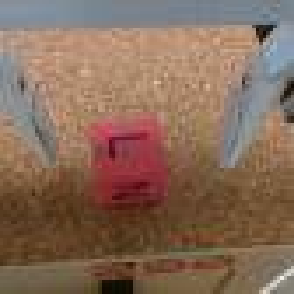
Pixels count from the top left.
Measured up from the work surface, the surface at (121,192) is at 16 mm.
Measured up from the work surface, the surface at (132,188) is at 18 mm.
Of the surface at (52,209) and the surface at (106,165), the surface at (52,209) is lower.
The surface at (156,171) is 32 mm above the work surface.
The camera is 185 mm above the work surface.
